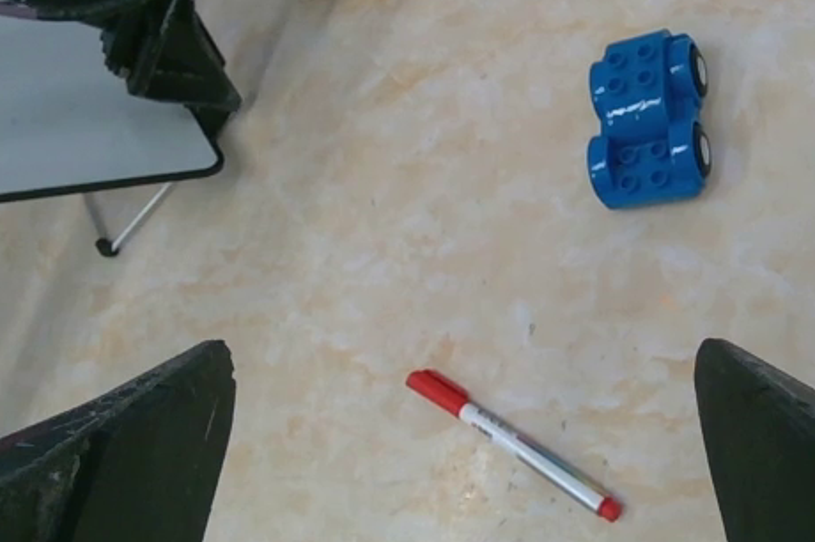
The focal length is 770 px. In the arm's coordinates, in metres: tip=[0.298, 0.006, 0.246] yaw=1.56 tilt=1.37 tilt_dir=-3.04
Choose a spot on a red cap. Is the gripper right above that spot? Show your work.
Red cap: pixel (431, 383)
Going straight down, the gripper lands at: (734, 514)
Offset right in the picture ≈ -0.152 m
Offset up in the picture ≈ 0.080 m
Picture right, in the arm's axes = (cos(yaw), sin(yaw)) = (cos(1.56), sin(1.56)) = (0.011, 1.000)
Picture up, in the arm's axes = (-sin(yaw), cos(yaw)) = (-1.000, 0.011)
Move = offset right * picture right + offset up * picture up = -0.152 * (0.011, 1.000) + 0.080 * (-1.000, 0.011) = (-0.082, -0.151) m
Goal = tip + move = (0.298, 0.006) + (-0.082, -0.151) = (0.216, -0.145) m
Length of the move = sqrt((-0.082)^2 + (-0.151)^2) = 0.172 m
Lined up (within 0.02 m)? 0.172 >= 0.02, so no
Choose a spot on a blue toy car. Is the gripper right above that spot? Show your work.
Blue toy car: pixel (649, 82)
Going straight down, the gripper lands at: (734, 514)
Offset right in the picture ≈ -0.001 m
Offset up in the picture ≈ 0.204 m
Picture right, in the arm's axes = (cos(yaw), sin(yaw)) = (cos(1.56), sin(1.56)) = (0.011, 1.000)
Picture up, in the arm's axes = (-sin(yaw), cos(yaw)) = (-1.000, 0.011)
Move = offset right * picture right + offset up * picture up = -0.001 * (0.011, 1.000) + 0.204 * (-1.000, 0.011) = (-0.204, 0.001) m
Goal = tip + move = (0.298, 0.006) + (-0.204, 0.001) = (0.094, 0.007) m
Length of the move = sqrt((-0.204)^2 + 0.001^2) = 0.204 m
Lined up (within 0.02 m)? 0.204 >= 0.02, so no
